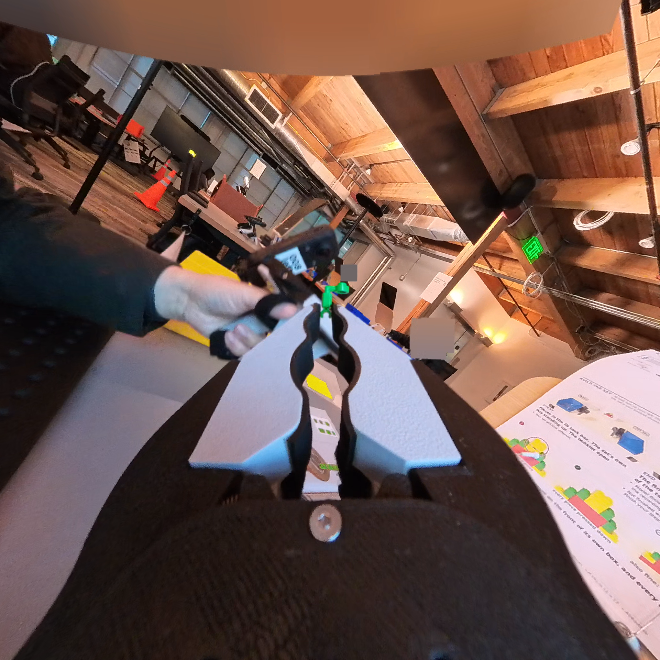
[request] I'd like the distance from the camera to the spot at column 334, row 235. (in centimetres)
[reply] 33 cm.
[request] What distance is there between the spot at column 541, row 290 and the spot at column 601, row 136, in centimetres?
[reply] 227 cm.
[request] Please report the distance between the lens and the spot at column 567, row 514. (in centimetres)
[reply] 36 cm.
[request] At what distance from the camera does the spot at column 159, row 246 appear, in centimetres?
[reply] 183 cm.
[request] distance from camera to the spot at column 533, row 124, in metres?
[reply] 2.89 m.
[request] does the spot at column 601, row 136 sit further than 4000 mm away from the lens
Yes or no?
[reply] No.
